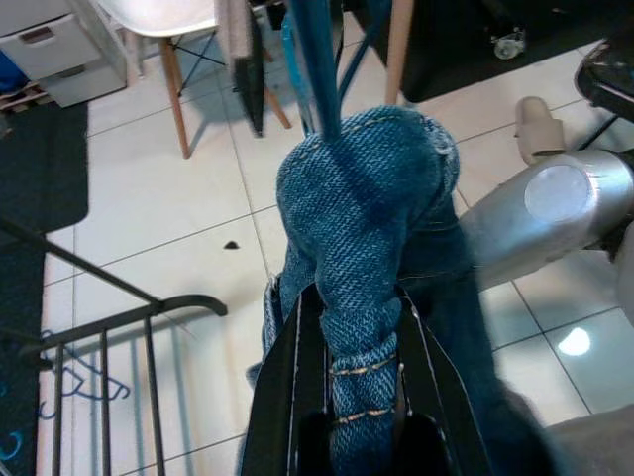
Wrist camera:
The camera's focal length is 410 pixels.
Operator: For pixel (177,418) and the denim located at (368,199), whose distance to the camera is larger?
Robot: pixel (177,418)
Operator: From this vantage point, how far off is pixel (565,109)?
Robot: about 111.5 cm
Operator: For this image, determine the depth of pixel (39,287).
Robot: about 114.4 cm
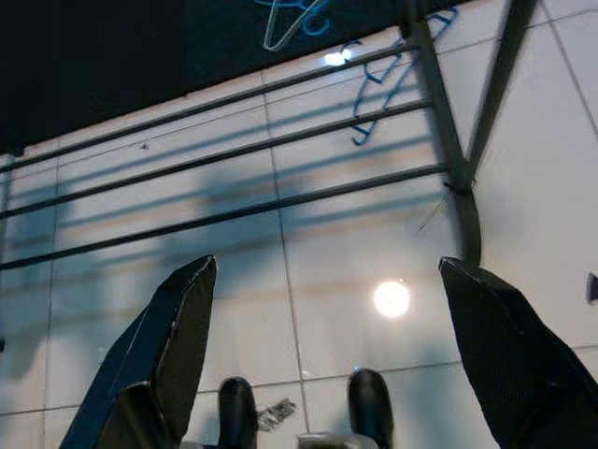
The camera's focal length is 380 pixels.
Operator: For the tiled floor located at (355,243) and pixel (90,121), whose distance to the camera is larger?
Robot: pixel (90,121)
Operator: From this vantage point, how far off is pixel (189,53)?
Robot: about 88.2 cm
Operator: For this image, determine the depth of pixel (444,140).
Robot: about 55.4 cm
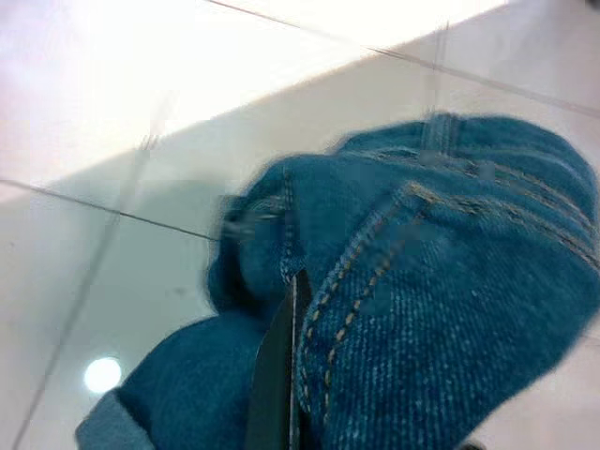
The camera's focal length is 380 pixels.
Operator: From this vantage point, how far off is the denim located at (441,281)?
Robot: about 7.5 cm
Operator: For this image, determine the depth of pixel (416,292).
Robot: about 7.3 cm
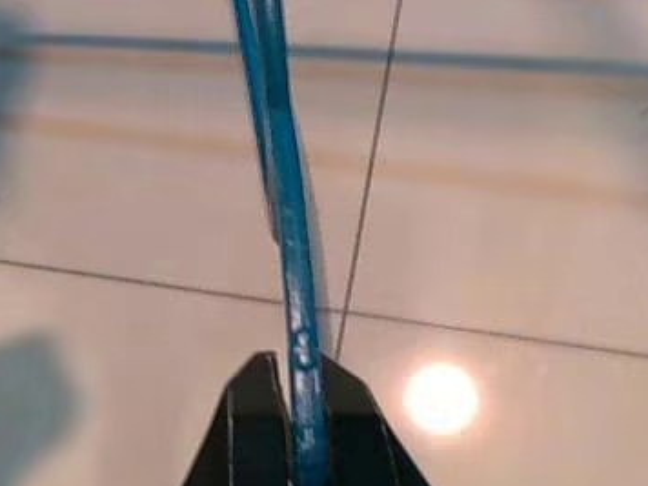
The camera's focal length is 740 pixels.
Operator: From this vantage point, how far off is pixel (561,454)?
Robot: about 65.1 cm
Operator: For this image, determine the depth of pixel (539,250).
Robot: about 71.1 cm
